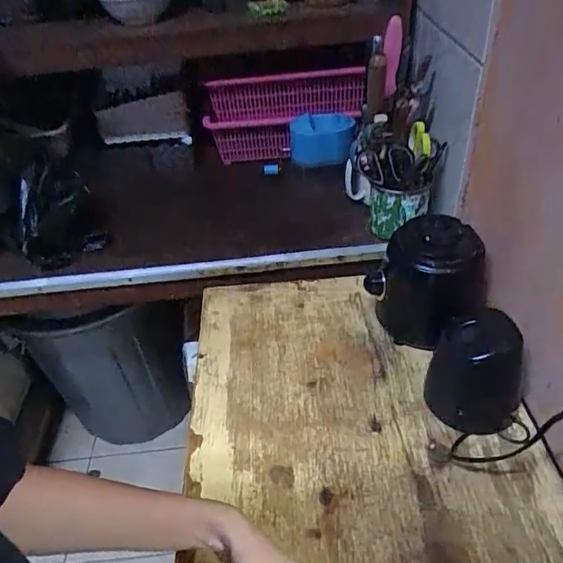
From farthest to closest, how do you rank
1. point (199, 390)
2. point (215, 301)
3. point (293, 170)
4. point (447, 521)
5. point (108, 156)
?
1. point (108, 156)
2. point (293, 170)
3. point (215, 301)
4. point (199, 390)
5. point (447, 521)

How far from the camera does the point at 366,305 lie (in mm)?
789

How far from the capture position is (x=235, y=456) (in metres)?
0.60

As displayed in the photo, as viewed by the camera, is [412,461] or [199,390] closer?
[412,461]

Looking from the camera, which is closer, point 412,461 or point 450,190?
point 412,461

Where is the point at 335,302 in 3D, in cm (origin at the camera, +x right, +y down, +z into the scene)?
(8.8, 3.4, 78.6)

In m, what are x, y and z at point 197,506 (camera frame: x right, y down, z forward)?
(-0.073, 0.196, 0.422)

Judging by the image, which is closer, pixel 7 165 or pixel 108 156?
pixel 7 165

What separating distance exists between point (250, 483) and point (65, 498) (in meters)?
0.24

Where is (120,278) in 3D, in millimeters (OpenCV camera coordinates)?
(-278, -5, 838)

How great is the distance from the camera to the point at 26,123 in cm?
105.2

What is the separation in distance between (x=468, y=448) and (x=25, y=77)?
42.63 inches

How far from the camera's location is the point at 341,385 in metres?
0.68

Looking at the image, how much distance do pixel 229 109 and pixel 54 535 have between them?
817 mm

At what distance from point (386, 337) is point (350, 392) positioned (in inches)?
4.52

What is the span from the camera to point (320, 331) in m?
0.75

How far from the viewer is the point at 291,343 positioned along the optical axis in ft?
2.44

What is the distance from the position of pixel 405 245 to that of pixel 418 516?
14.09 inches

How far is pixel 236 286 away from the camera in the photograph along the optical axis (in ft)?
2.78

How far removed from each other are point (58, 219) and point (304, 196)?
18.97 inches

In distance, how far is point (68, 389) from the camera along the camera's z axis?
4.377ft

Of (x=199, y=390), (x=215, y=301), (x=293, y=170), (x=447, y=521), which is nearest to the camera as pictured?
(x=447, y=521)

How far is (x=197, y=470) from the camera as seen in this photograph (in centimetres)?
59.0
